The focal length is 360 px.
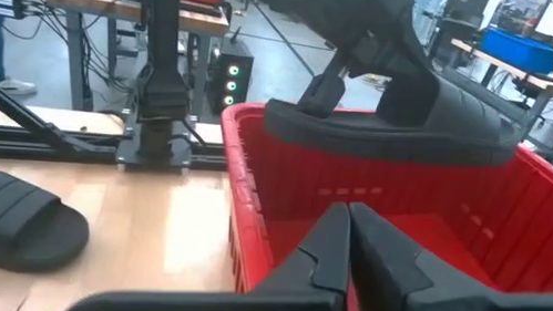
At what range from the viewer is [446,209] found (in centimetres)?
64.9

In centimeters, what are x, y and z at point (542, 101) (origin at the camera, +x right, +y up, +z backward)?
(224.3, 46.0, -283.7)

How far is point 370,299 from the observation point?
7.5 centimetres

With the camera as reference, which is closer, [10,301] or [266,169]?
[10,301]

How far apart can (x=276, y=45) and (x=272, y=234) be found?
4455 millimetres

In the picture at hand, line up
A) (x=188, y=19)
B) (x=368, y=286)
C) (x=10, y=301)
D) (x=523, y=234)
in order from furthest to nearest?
(x=188, y=19) → (x=523, y=234) → (x=10, y=301) → (x=368, y=286)

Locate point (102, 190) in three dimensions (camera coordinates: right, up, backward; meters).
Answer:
(-0.279, -0.058, -0.602)

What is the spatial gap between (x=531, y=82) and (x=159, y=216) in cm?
333.9

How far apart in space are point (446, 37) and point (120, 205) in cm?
416.6

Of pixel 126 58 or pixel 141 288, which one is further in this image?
pixel 126 58

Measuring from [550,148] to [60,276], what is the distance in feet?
13.829

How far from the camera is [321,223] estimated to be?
0.294ft

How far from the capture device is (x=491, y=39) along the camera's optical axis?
3291mm

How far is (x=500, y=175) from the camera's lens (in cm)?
54.0

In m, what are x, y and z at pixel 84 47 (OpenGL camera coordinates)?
(-0.938, 0.533, -1.859)

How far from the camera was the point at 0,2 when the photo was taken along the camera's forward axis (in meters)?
1.719

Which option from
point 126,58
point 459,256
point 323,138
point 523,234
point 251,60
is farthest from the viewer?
point 126,58

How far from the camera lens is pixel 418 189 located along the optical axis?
0.632 meters

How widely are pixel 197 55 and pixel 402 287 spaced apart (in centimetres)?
214.1

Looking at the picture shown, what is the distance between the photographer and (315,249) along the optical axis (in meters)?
0.074

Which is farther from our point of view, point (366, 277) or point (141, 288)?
point (141, 288)

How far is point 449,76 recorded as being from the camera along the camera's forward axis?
11.905 ft

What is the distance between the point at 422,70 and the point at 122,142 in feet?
1.828
